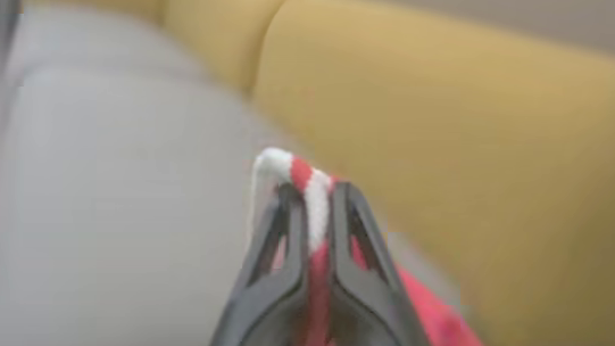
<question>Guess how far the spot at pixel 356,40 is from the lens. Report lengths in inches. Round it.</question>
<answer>Looks like 45 inches.</answer>
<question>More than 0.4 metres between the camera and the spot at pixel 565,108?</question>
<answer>Yep.</answer>
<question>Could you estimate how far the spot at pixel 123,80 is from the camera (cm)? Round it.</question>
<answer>129 centimetres.</answer>
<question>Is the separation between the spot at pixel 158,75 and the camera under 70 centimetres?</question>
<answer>Nope.</answer>
